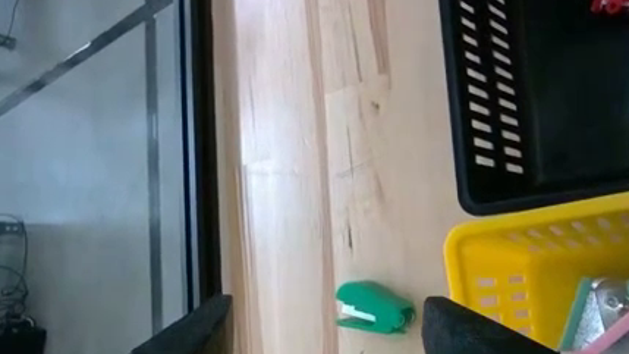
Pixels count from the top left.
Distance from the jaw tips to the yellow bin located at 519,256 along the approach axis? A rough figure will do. In the pointing direction, the distance still to close between the jaws and the yellow bin located at 519,256 is 0.08 meters.
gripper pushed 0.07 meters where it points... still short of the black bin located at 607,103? Yes.
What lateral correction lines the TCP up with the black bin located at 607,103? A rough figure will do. The horizontal offset in the image from the tool tip to the black bin located at 607,103 is 0.11 meters right.
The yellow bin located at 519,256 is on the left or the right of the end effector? To grasp the yellow bin located at 519,256, the jaws have to slide right.
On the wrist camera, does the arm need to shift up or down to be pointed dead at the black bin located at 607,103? For pointing at the black bin located at 607,103, the required shift in the wrist image is up.
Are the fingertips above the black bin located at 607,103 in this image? No.
